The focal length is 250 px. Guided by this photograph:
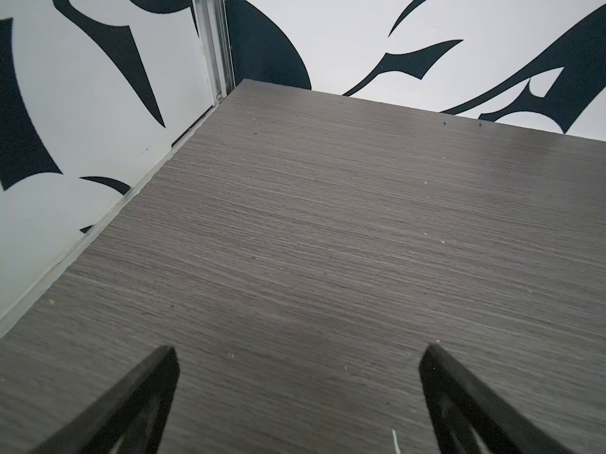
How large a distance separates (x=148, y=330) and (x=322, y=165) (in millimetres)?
214

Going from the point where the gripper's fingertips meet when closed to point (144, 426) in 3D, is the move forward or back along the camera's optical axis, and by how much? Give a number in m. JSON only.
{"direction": "back", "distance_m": 0.019}

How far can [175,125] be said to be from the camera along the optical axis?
36.9 cm

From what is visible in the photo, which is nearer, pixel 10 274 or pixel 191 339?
pixel 191 339

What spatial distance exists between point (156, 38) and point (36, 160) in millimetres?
196

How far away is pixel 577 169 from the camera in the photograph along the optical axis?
304mm

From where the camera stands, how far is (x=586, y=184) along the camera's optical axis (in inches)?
11.36

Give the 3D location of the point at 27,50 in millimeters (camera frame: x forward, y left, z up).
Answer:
(192, 221, 132)

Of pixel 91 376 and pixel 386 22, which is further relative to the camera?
pixel 386 22

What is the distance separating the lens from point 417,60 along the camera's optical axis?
1.184 feet

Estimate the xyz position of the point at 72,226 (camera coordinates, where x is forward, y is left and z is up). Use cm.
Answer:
(25.4, 23.7, 0.1)

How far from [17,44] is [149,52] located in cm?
13.8

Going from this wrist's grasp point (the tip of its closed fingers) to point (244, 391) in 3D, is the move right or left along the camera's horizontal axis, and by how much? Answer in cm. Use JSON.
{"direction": "left", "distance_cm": 3.1}

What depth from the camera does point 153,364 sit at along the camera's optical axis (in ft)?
0.271

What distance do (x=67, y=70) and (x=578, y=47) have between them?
1.864 feet

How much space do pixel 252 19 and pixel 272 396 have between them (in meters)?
0.452

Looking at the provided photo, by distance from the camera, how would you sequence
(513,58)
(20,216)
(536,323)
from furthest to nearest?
(513,58), (20,216), (536,323)

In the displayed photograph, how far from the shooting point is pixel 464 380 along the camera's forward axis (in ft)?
0.249

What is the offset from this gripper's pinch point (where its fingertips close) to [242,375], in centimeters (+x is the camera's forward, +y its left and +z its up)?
(5.8, 3.3, -3.6)

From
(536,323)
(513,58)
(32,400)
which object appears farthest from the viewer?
(513,58)

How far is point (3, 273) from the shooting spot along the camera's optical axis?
0.207 metres

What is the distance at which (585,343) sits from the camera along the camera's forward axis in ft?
0.585

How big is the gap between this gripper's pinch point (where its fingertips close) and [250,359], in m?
0.076

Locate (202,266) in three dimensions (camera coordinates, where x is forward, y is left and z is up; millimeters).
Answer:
(198, 79, -28)

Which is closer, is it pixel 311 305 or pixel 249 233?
pixel 311 305

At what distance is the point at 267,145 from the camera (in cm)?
30.3

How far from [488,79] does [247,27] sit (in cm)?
36.1
